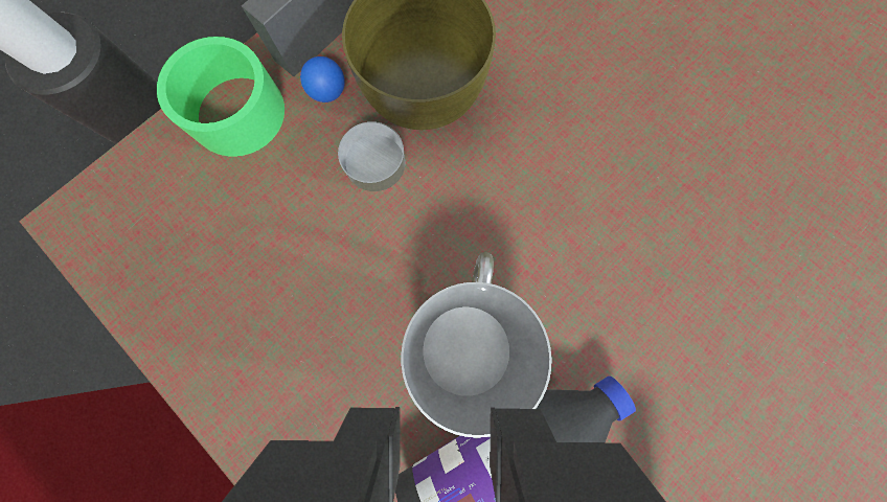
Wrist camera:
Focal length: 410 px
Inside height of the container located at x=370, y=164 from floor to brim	2.2 cm
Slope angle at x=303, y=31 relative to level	90 degrees
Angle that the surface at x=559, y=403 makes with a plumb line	33 degrees
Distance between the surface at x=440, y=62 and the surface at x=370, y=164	12.7 cm
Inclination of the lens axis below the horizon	78 degrees
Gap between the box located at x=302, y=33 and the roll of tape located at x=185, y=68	1.8 cm
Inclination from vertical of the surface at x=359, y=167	90 degrees
